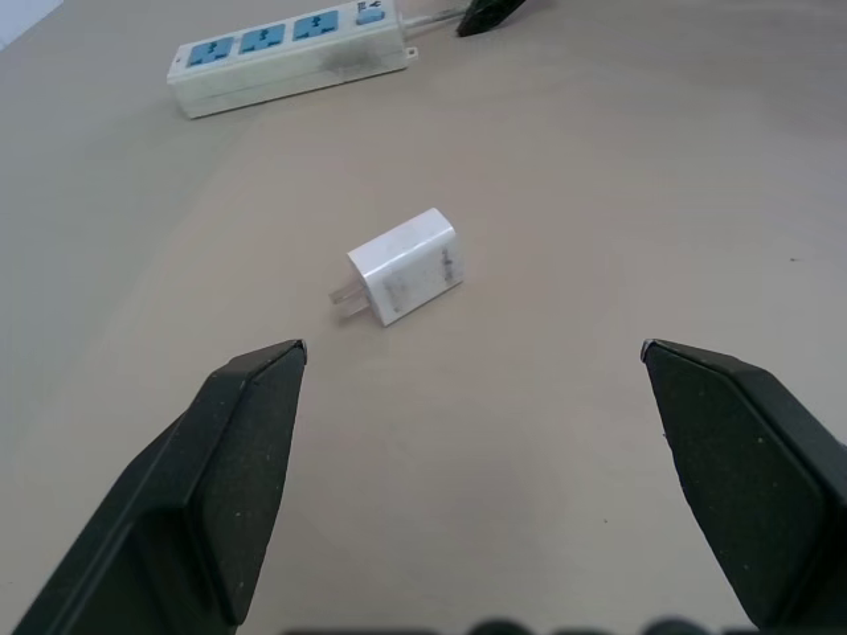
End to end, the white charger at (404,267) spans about 60 mm.
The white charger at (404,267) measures 36 mm across.
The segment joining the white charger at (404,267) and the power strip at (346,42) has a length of 216 mm.
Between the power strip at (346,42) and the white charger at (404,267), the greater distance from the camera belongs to the power strip.
